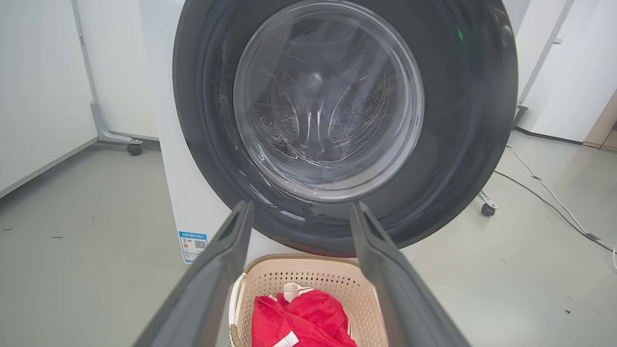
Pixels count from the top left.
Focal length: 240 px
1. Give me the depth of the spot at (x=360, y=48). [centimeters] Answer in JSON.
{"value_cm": 37.0}
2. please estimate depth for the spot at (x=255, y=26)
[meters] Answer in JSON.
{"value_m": 0.331}
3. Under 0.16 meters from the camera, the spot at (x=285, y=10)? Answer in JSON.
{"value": false}
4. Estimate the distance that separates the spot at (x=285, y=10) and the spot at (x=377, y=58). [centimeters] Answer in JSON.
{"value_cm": 14.9}
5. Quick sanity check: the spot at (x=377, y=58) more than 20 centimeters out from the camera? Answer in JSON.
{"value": true}
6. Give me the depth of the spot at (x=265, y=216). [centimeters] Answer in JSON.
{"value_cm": 42.1}
